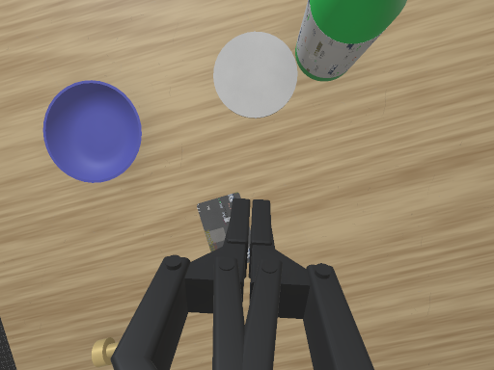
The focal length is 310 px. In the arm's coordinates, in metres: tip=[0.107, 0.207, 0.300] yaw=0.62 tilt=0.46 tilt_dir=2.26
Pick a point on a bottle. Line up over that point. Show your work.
Bottle: pixel (341, 34)
Going straight down, the gripper lands at: (259, 179)
Gap right in the image ≈ 0.055 m
Gap up in the image ≈ 0.117 m
Image right, in the arm's axes = (cos(yaw), sin(yaw)) = (cos(0.62), sin(0.62)) = (0.814, 0.581)
Image up, in the arm's axes = (-sin(yaw), cos(yaw)) = (-0.581, 0.814)
Move = gap right × image right + gap up × image up = 0.055 × (0.814, 0.581) + 0.117 × (-0.581, 0.814) = (-0.023, 0.127) m
New position = tip + move = (0.107, 0.207) + (-0.023, 0.127) = (0.084, 0.334) m
Length of the move = √((-0.023)² + 0.127²) = 0.129 m
Already lined up (within 0.02 m)? 0.129 ≥ 0.02, so no
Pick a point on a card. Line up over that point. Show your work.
Card: pixel (218, 220)
Going straight down, the gripper lands at: (259, 179)
Gap right in the image ≈ -0.047 m
Gap up in the image ≈ -0.051 m
Image right, in the arm's axes = (cos(yaw), sin(yaw)) = (cos(0.62), sin(0.62)) = (0.814, 0.581)
Image up, in the arm's axes = (-sin(yaw), cos(yaw)) = (-0.581, 0.814)
Move = gap right × image right + gap up × image up = -0.047 × (0.814, 0.581) + (-0.051) × (-0.581, 0.814) = (-0.009, -0.069) m
New position = tip + move = (0.107, 0.207) + (-0.009, -0.069) = (0.098, 0.138) m
Length of the move = √((-0.009)² + (-0.069)²) = 0.070 m
Already lined up (within 0.02 m)? 0.070 ≥ 0.02, so no
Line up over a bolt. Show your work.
Bolt: pixel (103, 352)
Going straight down, the gripper lands at: (259, 179)
Gap right in the image ≈ -0.174 m
Gap up in the image ≈ -0.213 m
Image right, in the arm's axes = (cos(yaw), sin(yaw)) = (cos(0.62), sin(0.62)) = (0.814, 0.581)
Image up, in the arm's axes = (-sin(yaw), cos(yaw)) = (-0.581, 0.814)
Move = gap right × image right + gap up × image up = -0.174 × (0.814, 0.581) + (-0.213) × (-0.581, 0.814) = (-0.018, -0.274) m
New position = tip + move = (0.107, 0.207) + (-0.018, -0.274) = (0.089, -0.067) m
Length of the move = √((-0.018)² + (-0.274)²) = 0.275 m
Already lined up (within 0.02 m)? 0.275 ≥ 0.02, so no
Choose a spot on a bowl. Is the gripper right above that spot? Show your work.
Bowl: pixel (92, 131)
Going straight down, the gripper lands at: (259, 179)
Gap right in the image ≈ -0.202 m
Gap up in the image ≈ 0.047 m
Image right, in the arm's axes = (cos(yaw), sin(yaw)) = (cos(0.62), sin(0.62)) = (0.814, 0.581)
Image up, in the arm's axes = (-sin(yaw), cos(yaw)) = (-0.581, 0.814)
Move = gap right × image right + gap up × image up = -0.202 × (0.814, 0.581) + 0.047 × (-0.581, 0.814) = (-0.192, -0.079) m
New position = tip + move = (0.107, 0.207) + (-0.192, -0.079) = (-0.085, 0.128) m
Length of the move = √((-0.192)² + (-0.079)²) = 0.208 m
Lined up (within 0.02 m)? 0.208 ≥ 0.02, so no
